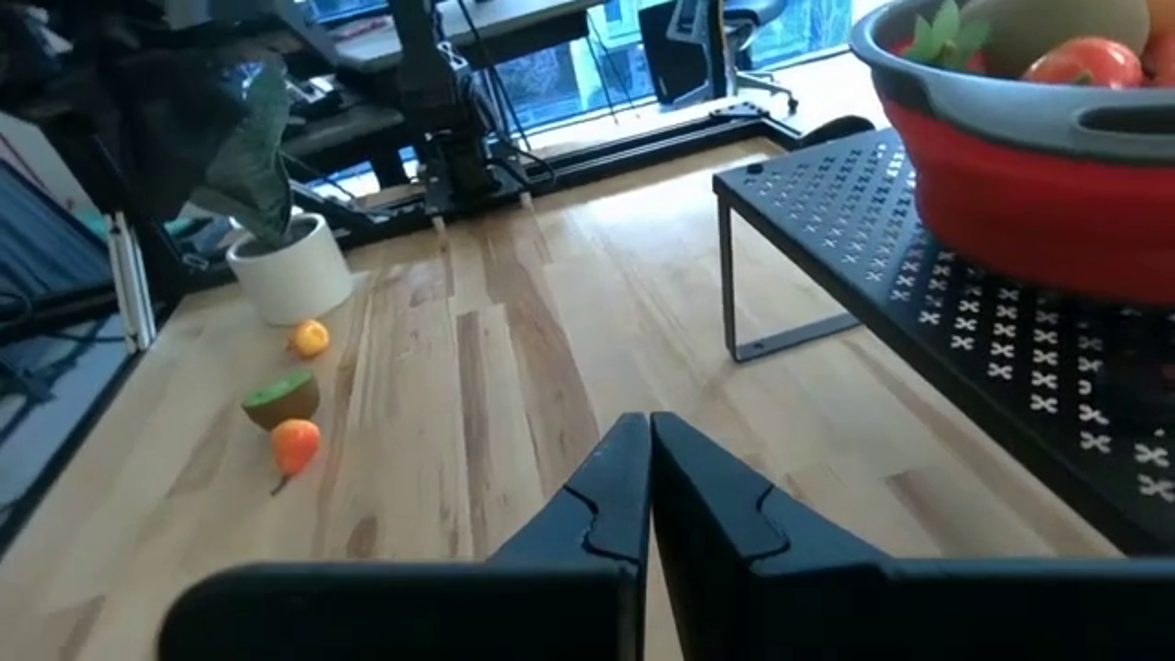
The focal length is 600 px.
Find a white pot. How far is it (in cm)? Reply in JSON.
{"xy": [296, 281], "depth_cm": 56.2}
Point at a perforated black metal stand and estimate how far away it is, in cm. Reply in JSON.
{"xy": [797, 336], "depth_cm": 42.2}
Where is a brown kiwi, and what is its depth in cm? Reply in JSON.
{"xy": [279, 403], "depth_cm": 42.1}
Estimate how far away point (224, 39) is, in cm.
30.5
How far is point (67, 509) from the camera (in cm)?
42.0
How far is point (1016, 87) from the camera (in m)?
0.148
